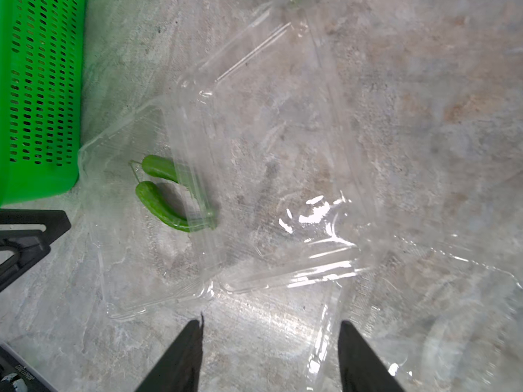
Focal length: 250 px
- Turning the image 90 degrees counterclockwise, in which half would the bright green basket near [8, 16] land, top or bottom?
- bottom
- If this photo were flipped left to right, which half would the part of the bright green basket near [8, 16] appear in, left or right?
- right
